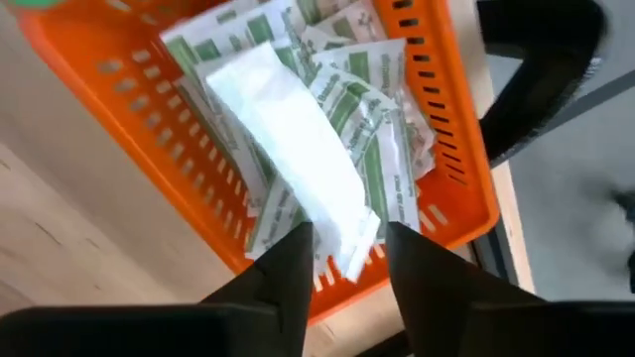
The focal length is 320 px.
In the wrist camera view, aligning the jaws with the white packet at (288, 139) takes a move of 2.3 cm to the left and 2.9 cm up.
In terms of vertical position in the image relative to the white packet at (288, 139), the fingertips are further down.
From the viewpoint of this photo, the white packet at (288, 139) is 11.0 cm away.
